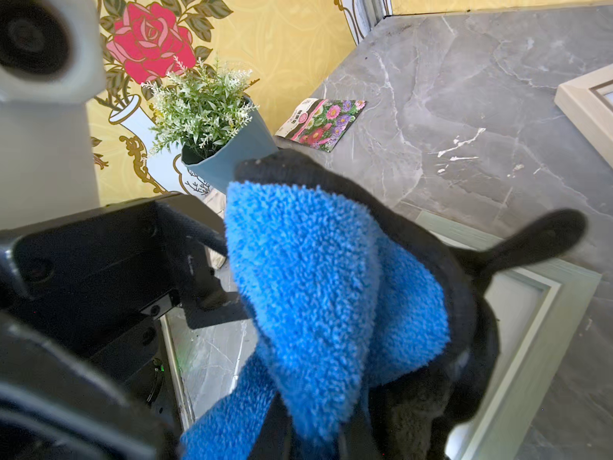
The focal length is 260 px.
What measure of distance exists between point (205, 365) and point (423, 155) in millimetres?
382

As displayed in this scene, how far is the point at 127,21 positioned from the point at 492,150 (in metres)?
0.533

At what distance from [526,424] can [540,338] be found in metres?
0.059

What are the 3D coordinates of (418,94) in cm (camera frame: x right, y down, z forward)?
(17.2, -19.5, 40.0)

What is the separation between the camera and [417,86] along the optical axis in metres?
0.411

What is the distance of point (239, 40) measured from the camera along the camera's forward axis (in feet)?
1.569

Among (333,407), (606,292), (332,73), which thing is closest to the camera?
(333,407)

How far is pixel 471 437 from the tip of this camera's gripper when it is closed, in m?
0.181

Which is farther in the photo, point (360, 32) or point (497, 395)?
point (360, 32)

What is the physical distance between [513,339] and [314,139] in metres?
0.383

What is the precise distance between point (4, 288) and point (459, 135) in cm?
40.0

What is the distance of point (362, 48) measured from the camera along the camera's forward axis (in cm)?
55.1

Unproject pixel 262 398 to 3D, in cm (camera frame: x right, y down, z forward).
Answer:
(-1.3, 4.6, 7.5)

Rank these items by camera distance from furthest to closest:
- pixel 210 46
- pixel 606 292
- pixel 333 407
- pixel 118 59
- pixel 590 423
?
pixel 210 46
pixel 118 59
pixel 606 292
pixel 590 423
pixel 333 407

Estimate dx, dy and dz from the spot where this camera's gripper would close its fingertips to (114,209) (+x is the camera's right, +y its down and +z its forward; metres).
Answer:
(-0.074, -0.058, 0.004)

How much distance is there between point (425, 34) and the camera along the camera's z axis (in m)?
0.468

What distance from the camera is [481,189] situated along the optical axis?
0.278 metres

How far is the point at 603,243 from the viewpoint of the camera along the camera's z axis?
211mm

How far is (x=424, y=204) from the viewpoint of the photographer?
0.302 m

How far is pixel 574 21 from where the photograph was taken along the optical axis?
33.3 centimetres

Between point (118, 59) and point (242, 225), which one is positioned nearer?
point (242, 225)

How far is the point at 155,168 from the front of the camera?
48.8cm

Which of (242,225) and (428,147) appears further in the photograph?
(428,147)

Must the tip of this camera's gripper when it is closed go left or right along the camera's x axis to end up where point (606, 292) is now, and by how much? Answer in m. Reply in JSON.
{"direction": "right", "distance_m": 0.228}

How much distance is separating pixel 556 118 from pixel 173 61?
54.3 centimetres

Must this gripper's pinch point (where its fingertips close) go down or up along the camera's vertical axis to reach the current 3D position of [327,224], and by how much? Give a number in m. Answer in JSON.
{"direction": "up", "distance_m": 0.052}

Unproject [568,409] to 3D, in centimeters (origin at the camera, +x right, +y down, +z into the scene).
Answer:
(17.9, 11.4, 17.7)
